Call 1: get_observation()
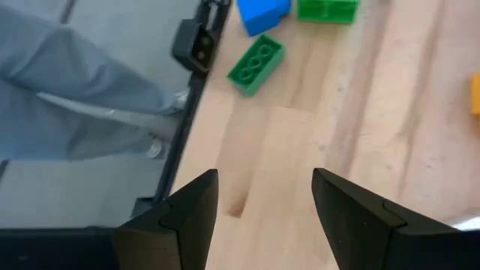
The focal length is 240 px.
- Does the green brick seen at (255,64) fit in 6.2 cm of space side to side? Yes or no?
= Yes.
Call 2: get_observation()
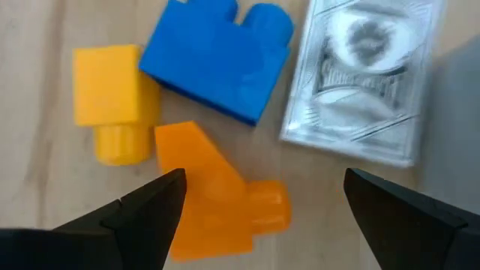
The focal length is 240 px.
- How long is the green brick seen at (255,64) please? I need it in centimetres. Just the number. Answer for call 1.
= 7
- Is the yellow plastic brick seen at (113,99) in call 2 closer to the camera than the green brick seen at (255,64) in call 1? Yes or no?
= Yes.
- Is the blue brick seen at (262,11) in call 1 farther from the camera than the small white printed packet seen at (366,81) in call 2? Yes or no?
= Yes.
